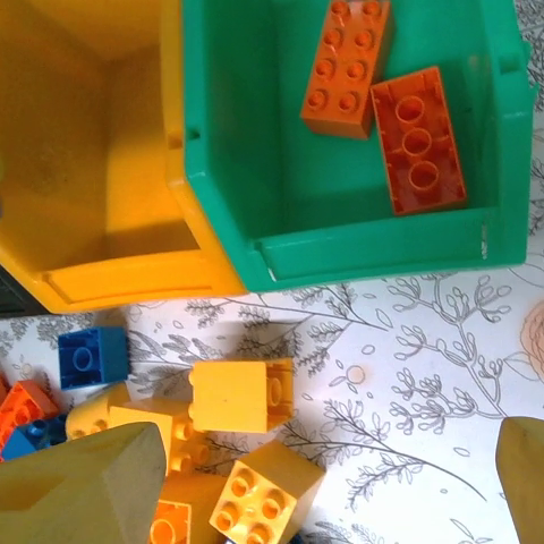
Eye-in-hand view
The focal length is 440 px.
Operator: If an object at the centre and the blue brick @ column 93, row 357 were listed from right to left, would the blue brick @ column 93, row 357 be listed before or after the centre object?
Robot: After
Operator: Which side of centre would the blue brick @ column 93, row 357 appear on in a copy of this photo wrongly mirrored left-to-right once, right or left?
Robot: Right
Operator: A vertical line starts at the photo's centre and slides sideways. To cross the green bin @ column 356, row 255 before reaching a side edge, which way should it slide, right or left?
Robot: Right
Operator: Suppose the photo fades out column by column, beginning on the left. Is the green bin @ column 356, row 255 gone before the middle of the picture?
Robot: No
